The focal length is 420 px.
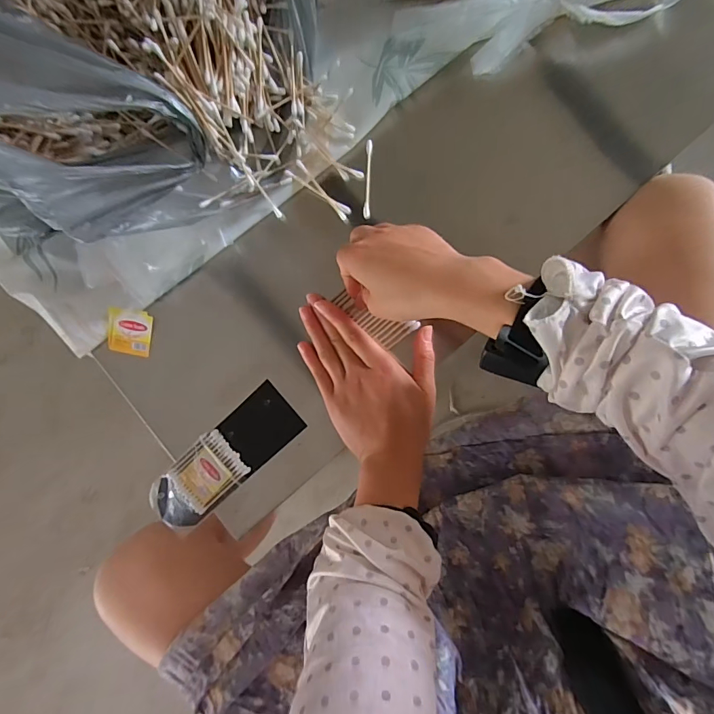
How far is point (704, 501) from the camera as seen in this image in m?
0.214

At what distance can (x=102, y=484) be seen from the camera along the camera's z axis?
1114mm

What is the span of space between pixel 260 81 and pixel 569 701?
544 mm

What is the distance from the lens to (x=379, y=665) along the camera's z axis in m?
0.229

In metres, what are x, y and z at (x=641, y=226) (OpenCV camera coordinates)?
(0.232, -0.107, 0.344)

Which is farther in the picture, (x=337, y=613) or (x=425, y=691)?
(x=337, y=613)

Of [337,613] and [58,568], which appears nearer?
[337,613]

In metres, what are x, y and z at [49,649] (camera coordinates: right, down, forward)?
(-0.801, 0.760, 1.094)

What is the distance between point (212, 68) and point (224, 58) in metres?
0.013

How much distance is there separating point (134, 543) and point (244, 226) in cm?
33.5

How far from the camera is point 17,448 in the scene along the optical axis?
113.4 cm

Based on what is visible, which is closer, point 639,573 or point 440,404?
point 639,573

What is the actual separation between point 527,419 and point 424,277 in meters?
0.173

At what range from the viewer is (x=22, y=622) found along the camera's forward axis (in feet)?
3.617

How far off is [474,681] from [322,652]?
18.6cm

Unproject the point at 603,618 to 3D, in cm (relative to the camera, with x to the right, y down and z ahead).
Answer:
(18.6, 19.8, 31.8)

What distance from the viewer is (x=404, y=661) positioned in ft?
0.762

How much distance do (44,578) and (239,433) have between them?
111.2 cm

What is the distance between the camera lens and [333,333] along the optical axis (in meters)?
0.381

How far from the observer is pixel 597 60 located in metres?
0.376

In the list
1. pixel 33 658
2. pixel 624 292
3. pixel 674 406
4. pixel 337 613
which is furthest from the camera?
pixel 33 658

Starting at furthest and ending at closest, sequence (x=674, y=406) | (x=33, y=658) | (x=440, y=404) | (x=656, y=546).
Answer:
(x=33, y=658) > (x=440, y=404) > (x=656, y=546) > (x=674, y=406)

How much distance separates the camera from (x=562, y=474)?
1.220 ft
